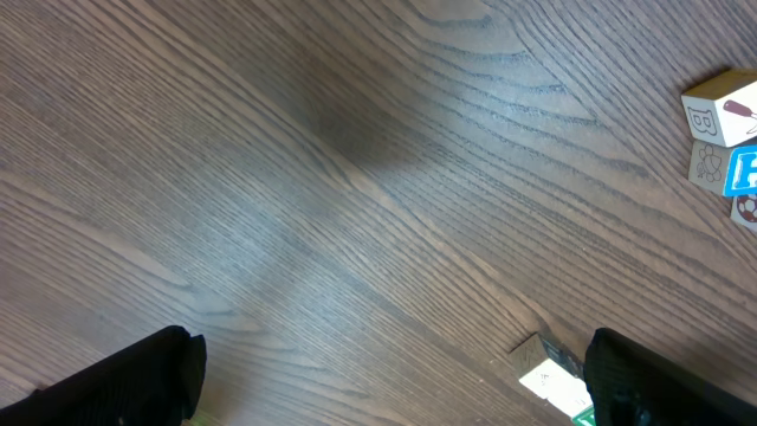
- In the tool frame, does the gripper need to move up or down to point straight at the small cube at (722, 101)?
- up
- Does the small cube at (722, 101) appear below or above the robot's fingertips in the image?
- above
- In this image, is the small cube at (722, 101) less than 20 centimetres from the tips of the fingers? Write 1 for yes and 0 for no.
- 0
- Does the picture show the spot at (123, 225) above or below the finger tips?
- above
